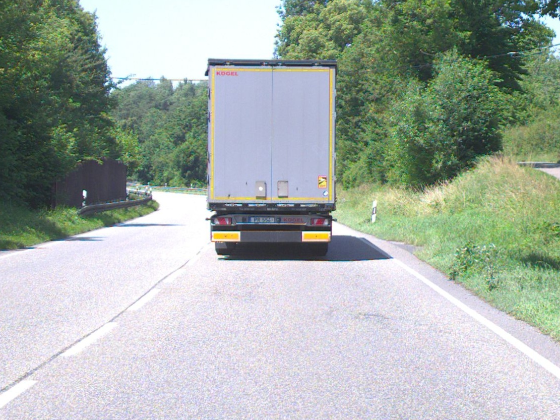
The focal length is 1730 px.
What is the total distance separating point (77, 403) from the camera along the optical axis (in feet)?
39.6

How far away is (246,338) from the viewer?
17387 mm

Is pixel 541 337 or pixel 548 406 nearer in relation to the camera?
pixel 548 406

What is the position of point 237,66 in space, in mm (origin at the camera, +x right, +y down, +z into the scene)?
(-813, -2744, 33381)

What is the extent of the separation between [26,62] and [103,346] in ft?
153

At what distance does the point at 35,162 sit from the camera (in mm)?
66526

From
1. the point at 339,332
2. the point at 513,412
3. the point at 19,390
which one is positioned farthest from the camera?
the point at 339,332

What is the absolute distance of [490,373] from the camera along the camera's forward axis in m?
14.1

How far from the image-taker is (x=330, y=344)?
659 inches

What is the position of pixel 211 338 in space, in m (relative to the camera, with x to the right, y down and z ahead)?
(-0.69, 1.28, 17.33)

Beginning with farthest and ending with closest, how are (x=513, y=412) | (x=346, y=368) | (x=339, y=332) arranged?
(x=339, y=332)
(x=346, y=368)
(x=513, y=412)

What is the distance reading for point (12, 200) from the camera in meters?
60.4

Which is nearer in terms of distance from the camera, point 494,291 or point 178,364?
point 178,364

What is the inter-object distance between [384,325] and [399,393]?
20.7ft

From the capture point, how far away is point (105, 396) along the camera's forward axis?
12.5 m

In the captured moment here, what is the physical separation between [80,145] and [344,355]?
57.6 meters

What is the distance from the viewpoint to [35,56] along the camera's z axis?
204 feet

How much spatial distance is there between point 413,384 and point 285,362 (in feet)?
6.54

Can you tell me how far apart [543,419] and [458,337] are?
613cm

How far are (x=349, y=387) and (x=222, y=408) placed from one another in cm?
160

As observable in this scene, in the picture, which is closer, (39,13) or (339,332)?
(339,332)

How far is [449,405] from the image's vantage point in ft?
39.4

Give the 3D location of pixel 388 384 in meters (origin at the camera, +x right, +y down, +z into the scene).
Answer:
(0.84, 1.33, 13.28)
